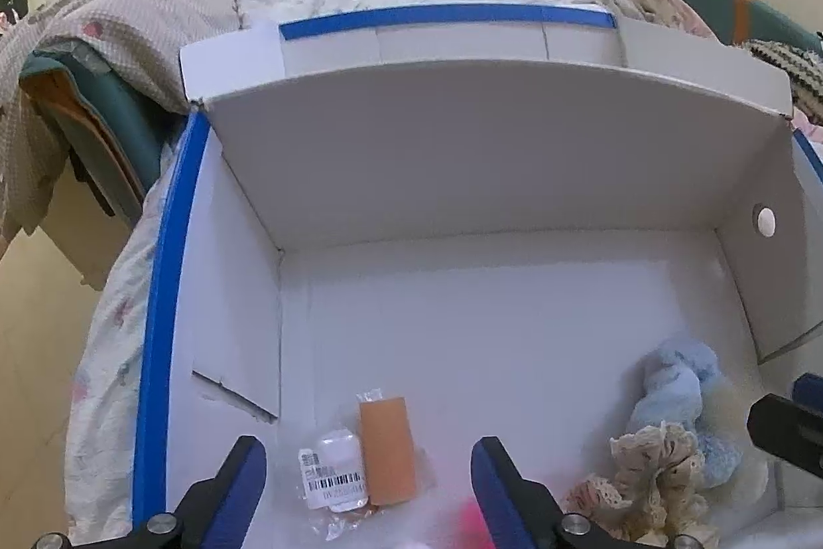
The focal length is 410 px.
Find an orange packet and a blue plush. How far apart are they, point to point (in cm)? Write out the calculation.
Orange packet: at (386, 454), depth: about 18.8 cm
Blue plush: at (685, 388), depth: about 15.1 cm
Difference across the image: about 14.6 cm
Depth difference = 18.8 - 15.1 = 3.7 cm
Total distance = sqrt(difference across the image^2 + depth difference^2) = sqrt(14.6^2 + 3.7^2) = 15.1 cm
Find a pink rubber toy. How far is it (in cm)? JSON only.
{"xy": [479, 546], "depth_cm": 17.7}
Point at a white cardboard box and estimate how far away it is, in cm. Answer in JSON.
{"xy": [438, 149], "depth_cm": 17.9}
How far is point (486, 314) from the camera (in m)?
0.22
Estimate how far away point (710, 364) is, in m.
0.16
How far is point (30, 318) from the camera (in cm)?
104.9
